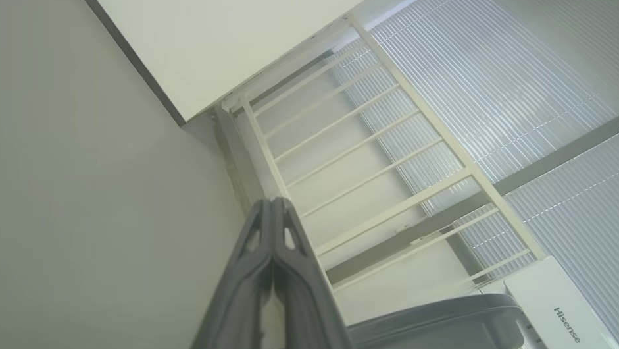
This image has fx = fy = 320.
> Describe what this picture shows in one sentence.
A tilted view past a closed gray gripper shows a white barred frame in front of a window with horizontal blinds, with a plain wall on the left and a white Hisense-branded object at the lower right.
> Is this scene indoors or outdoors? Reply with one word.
Indoors
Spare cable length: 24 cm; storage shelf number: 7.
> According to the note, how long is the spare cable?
24 cm
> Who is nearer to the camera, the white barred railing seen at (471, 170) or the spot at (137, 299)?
spot at (137, 299)
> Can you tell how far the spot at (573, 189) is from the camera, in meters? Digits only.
1.27
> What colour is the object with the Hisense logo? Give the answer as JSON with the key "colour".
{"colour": "white"}
